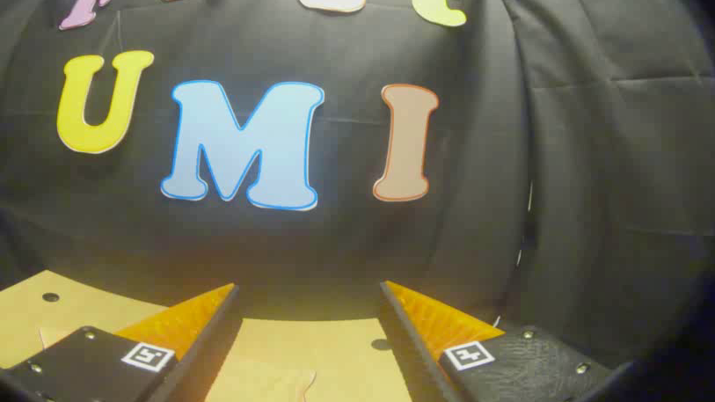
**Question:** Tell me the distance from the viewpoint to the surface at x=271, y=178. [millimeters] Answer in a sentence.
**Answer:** It's about 600 mm away.

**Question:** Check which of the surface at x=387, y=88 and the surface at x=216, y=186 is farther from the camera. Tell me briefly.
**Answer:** The surface at x=387, y=88.

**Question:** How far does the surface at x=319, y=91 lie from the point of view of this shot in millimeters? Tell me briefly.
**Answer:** 643 mm, roughly.

